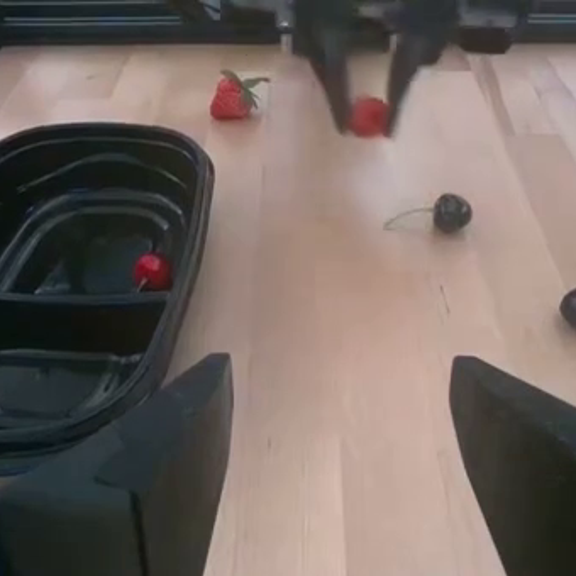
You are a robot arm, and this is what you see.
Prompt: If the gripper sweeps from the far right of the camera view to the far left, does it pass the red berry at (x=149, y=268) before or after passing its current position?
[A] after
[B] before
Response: A

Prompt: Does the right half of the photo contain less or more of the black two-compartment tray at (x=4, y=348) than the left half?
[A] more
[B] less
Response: B

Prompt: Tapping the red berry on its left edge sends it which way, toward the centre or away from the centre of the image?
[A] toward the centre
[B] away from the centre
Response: A

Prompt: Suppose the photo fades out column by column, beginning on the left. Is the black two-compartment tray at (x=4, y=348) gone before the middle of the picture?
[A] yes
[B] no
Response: A

